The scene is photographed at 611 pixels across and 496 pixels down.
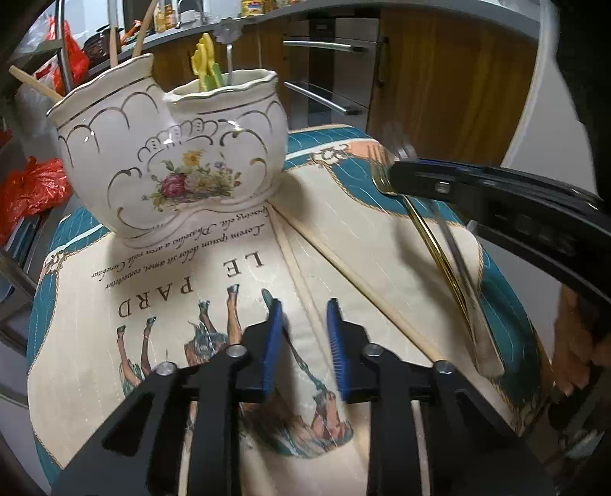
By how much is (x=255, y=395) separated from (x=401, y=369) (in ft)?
0.161

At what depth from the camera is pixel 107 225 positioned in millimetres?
128

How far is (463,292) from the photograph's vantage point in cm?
13.2

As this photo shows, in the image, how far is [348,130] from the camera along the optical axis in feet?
0.889

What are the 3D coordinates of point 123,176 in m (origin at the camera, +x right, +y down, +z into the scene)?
(-0.105, -0.043, 0.103)

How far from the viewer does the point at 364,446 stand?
0.269 feet

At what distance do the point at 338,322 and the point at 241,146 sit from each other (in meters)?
0.114

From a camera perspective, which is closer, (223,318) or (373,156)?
(223,318)

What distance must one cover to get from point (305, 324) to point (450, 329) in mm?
90

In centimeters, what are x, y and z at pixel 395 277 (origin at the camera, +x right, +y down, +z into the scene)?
(6.0, 1.8, 14.3)

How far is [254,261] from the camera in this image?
0.151m

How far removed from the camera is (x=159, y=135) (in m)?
0.109

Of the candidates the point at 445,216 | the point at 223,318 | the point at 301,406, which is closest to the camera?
the point at 301,406

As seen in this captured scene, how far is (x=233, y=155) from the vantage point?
13.3 cm

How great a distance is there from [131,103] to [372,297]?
0.184m

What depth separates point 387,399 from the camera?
55 millimetres

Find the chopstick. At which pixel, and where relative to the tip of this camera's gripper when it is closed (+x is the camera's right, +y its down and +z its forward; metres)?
(366, 286), offset (0.039, -0.012, 0.009)

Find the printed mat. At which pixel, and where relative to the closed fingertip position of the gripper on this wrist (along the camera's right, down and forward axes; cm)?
(152,324), offset (-9.3, 1.1, -1.1)
